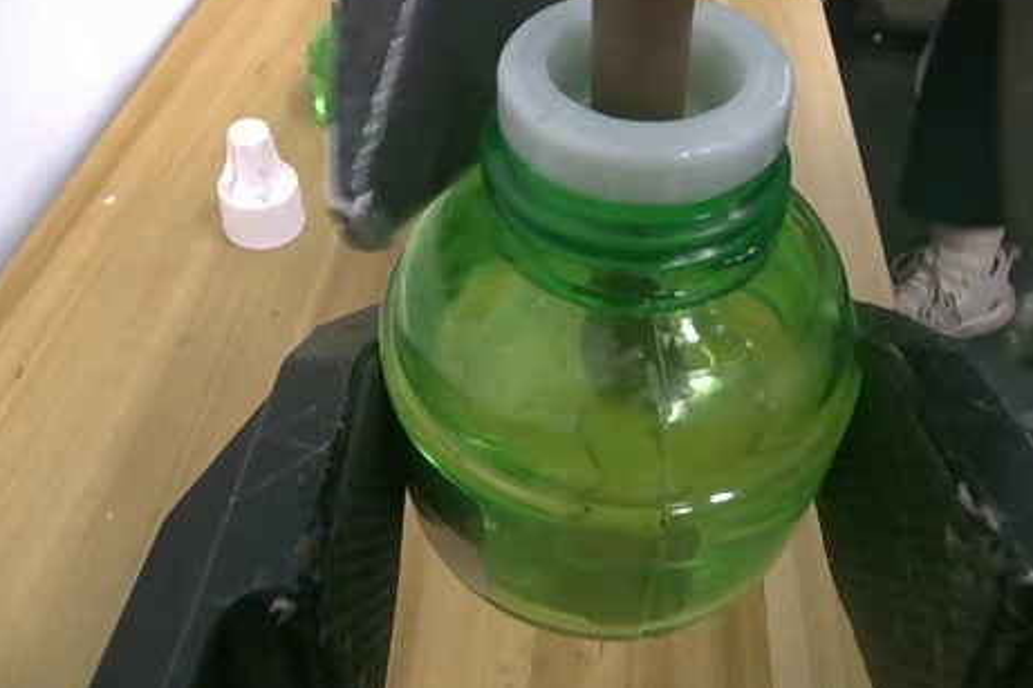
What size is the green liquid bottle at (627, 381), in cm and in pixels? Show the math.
Physical size ≈ 5.5 cm
Endpoints: (546, 10), (682, 627)
Size in the image = √((682 − 546)² + (627 − 10)²) = 632 px
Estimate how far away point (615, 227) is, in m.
0.061
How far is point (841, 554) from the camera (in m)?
0.081
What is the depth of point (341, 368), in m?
0.074
